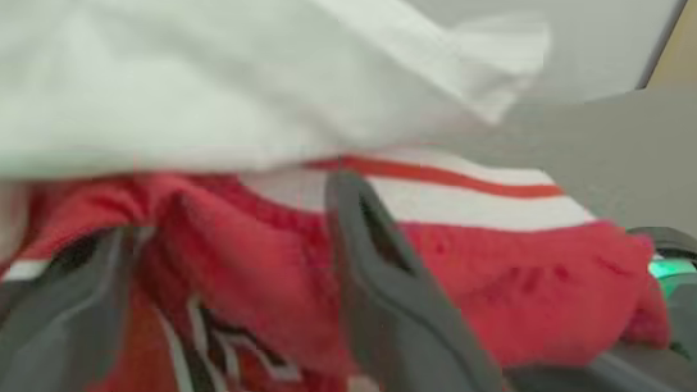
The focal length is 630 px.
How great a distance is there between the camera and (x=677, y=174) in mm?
769

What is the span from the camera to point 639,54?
1655 mm

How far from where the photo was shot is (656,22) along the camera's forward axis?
5.339 ft

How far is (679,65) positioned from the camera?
1589mm

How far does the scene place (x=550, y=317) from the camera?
0.129m

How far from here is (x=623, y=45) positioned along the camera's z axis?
1.560 metres

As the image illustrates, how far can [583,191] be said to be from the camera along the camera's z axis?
677 millimetres
